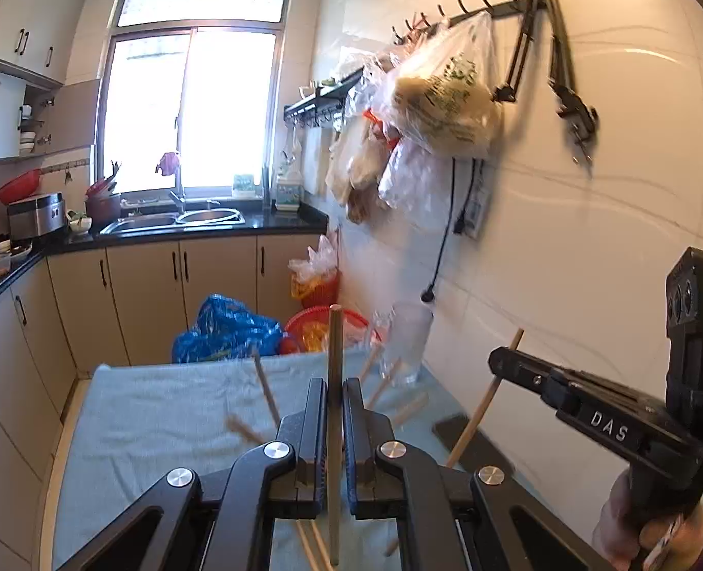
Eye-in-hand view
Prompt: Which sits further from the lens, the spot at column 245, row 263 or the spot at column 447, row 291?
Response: spot at column 245, row 263

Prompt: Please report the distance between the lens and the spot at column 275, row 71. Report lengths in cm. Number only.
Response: 160.2

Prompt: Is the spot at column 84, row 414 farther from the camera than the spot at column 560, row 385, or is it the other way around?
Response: spot at column 84, row 414

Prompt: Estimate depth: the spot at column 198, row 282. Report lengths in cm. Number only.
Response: 135.4

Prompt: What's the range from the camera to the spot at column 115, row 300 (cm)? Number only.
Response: 119.2

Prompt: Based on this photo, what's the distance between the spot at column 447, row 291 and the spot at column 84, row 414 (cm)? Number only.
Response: 84.7

